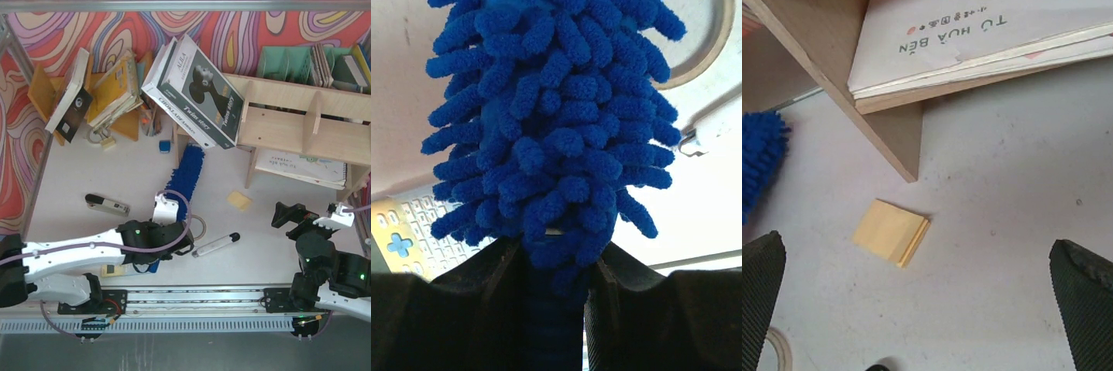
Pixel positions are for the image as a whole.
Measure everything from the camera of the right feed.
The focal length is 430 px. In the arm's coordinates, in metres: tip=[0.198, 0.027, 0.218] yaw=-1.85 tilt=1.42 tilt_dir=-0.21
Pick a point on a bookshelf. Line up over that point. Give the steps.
Bookshelf: at (848, 42)
Where the gripper would land: (1035, 354)
Offset right in the picture ≈ -0.096 m
Offset up in the picture ≈ 0.225 m
Picture right, in the arm's axes = (cos(yaw), sin(yaw)) = (cos(-1.85), sin(-1.85)) = (-0.276, -0.961)
Picture up, in the arm's axes = (-sin(yaw), cos(yaw)) = (0.961, -0.276)
Move = offset right · picture right + offset up · picture up = -0.096 · (-0.276, -0.961) + 0.225 · (0.961, -0.276) = (0.243, 0.030) m
Target = tip + move = (0.198, 0.027) + (0.243, 0.030) = (0.441, 0.057) m
Distance to move = √(0.243² + 0.030²) = 0.245 m
Lined up before moving (within 0.02 m)? 0.245 ≥ 0.02, so no
